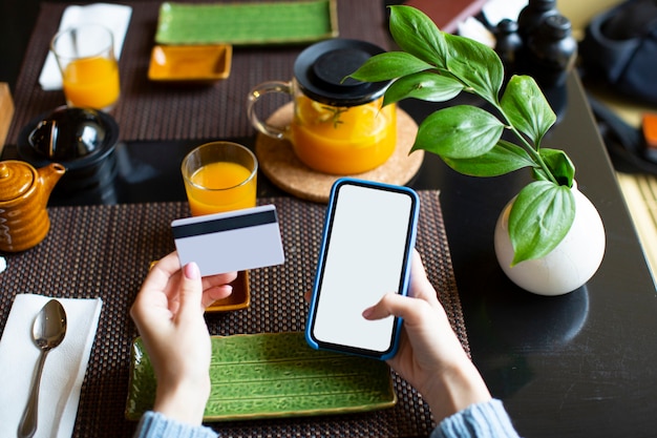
- What distance is there between the white egg-shaped vase at (560, 258) and the round wooden coaster at (322, 183)? Tell me briefly.
- About 279 mm apart.
- What is the depth value of the smartphone? Tell me briefly.
- Close to 968 mm.
- Which is nearer to us in this shot, the round wooden coaster or the white egg-shaped vase? Answer in a sentence.
- It's the white egg-shaped vase.
- please estimate depth for the green glazed dish at (273, 379)
Answer in a sentence.
- The green glazed dish at (273, 379) sits about 943 mm away.
- How much distance separates the camera from the glass teapot? Tell me briefly.
- 1085 mm.
